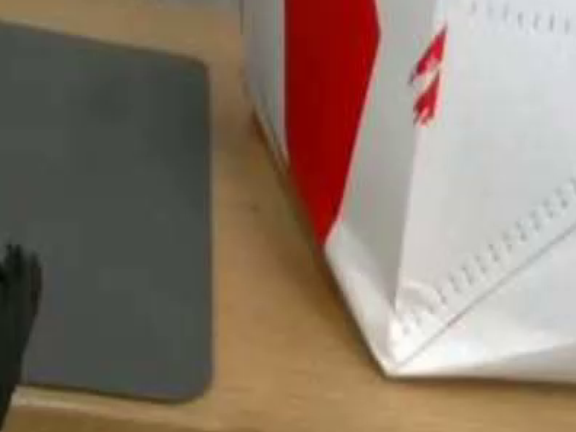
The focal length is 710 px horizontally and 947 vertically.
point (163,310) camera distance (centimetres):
24.8
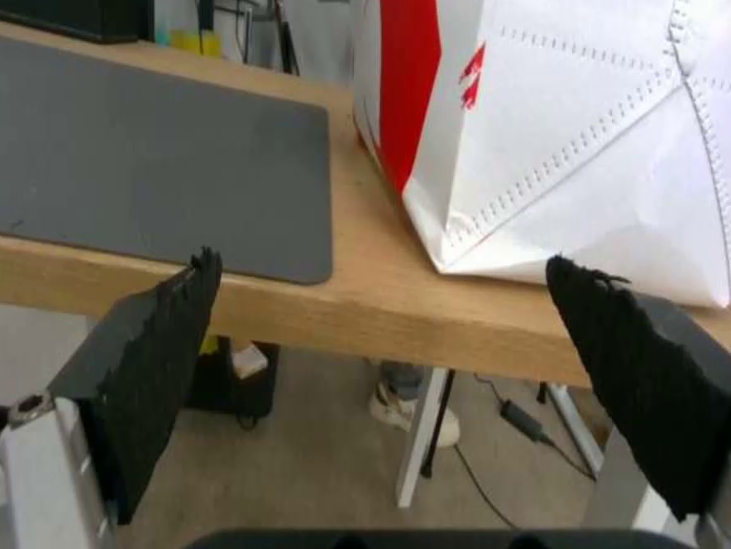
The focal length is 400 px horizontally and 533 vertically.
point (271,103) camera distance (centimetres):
48.5
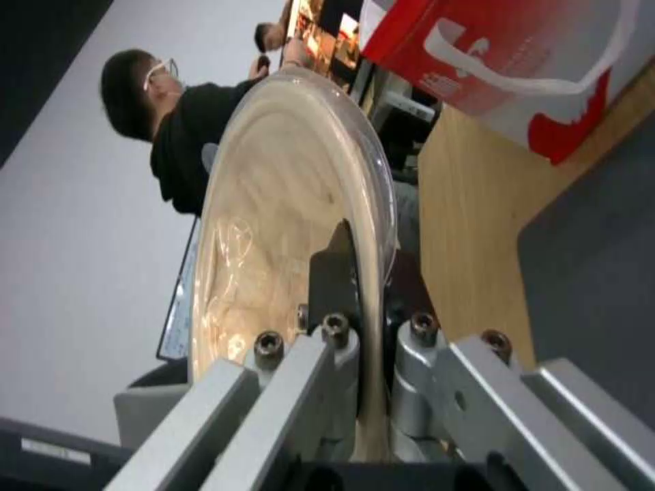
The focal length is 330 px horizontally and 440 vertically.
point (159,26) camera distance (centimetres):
354.9
